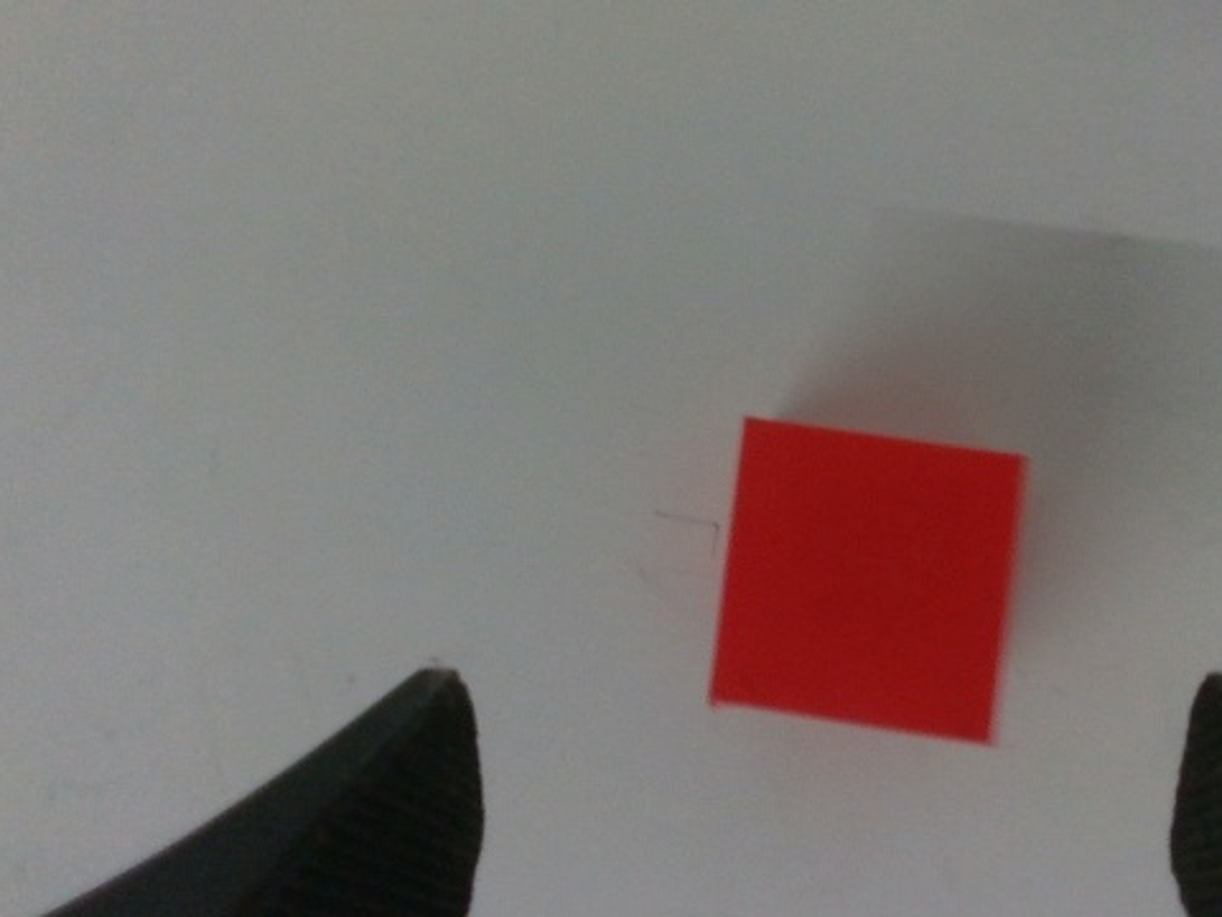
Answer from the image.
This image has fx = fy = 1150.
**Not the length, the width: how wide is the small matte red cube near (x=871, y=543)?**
~5 centimeters

